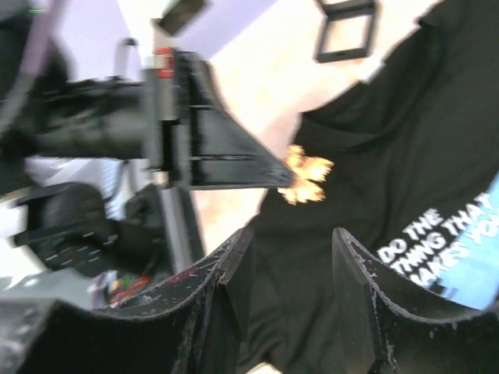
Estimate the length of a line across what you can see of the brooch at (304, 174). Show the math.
Physical span ≈ 4.0 cm
Edge pixels: (297, 203), (310, 156)
Apparent span = √((310 − 297)² + (203 − 156)²) = 49 px
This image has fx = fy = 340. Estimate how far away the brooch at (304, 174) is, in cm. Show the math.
Depth = focal length × physical span / apparent span = 340 × 4.0 / 49 = 27.8 cm
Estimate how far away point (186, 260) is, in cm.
42.8
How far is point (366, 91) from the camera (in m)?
0.352
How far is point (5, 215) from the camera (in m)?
0.323
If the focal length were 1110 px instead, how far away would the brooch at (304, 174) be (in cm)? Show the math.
Depth = focal length × physical span / apparent span = 1110 × 4.0 / 49 = 90.6 cm
